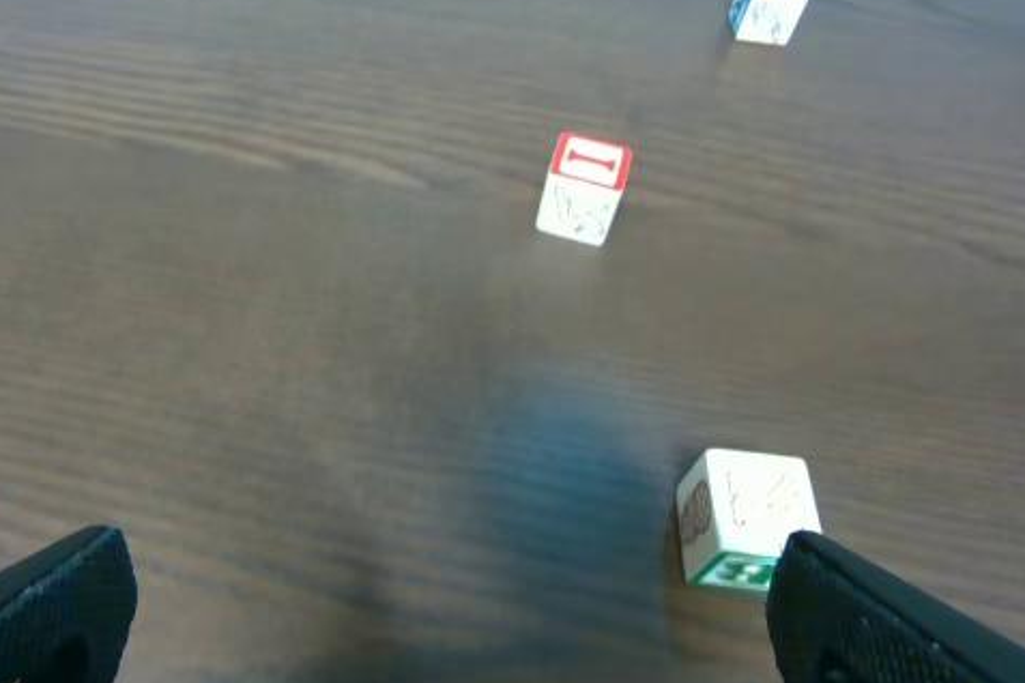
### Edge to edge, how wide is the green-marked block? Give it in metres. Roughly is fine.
0.04 metres.

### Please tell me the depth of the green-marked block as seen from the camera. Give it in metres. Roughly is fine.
0.19 metres.

